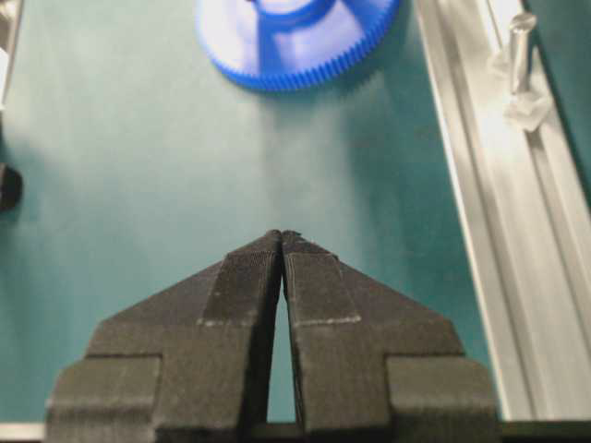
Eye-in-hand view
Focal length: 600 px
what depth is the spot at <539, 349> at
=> 283 mm
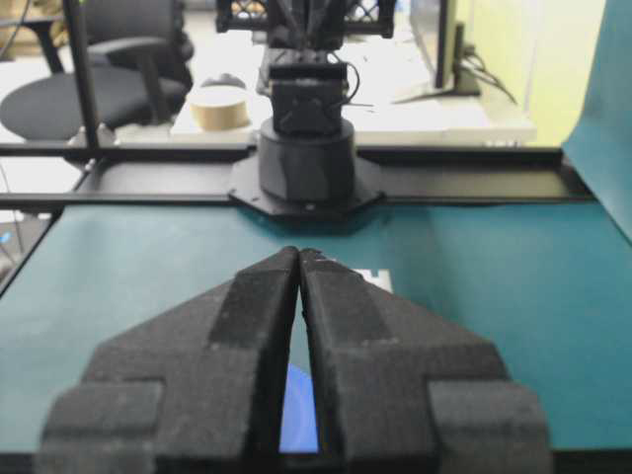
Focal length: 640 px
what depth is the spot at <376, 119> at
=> 1118 mm
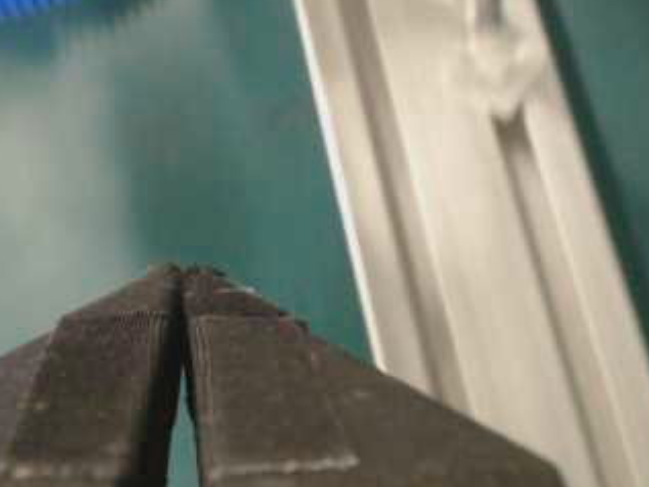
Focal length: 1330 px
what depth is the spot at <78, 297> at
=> 347 mm
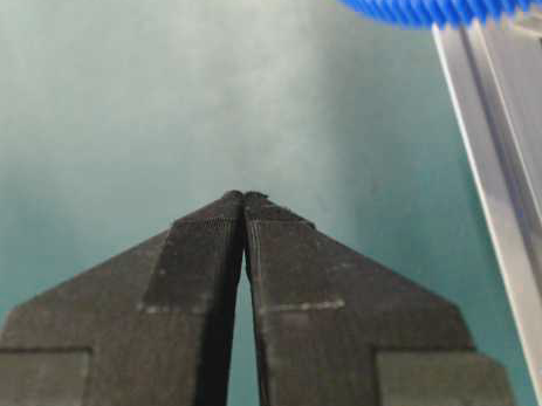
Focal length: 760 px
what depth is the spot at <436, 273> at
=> 311 mm
